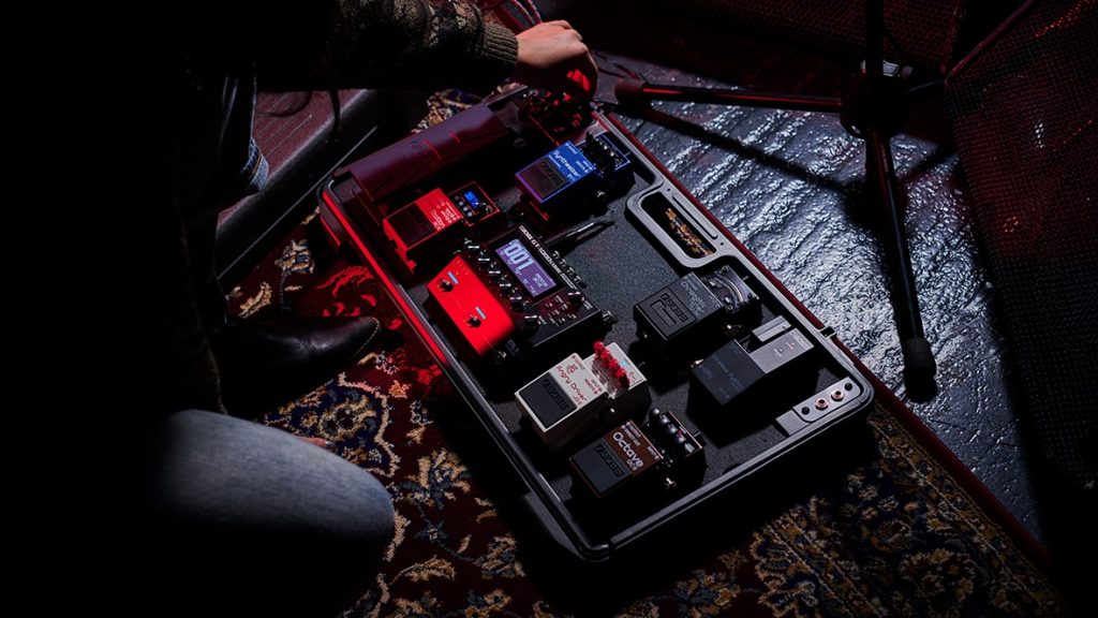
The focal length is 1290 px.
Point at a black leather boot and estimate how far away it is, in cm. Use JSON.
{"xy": [283, 358], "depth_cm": 175.8}
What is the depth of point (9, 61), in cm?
111.8
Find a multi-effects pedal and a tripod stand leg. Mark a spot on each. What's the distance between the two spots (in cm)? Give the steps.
Multi-effects pedal: at (515, 298), depth ≈ 168.0 cm
Tripod stand leg: at (900, 267), depth ≈ 178.0 cm
Gap in the image plane ≈ 53.1 cm
Depth gap = 178.0 - 168.0 = 10.0 cm
Total distance = √(gap in the image plane² + depth gap²) = √(53.1² + 10.0²) = 54.0 cm
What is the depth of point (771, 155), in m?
2.002
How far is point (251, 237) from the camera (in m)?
1.898
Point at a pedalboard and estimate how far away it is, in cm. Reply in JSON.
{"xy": [588, 313], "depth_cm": 167.5}
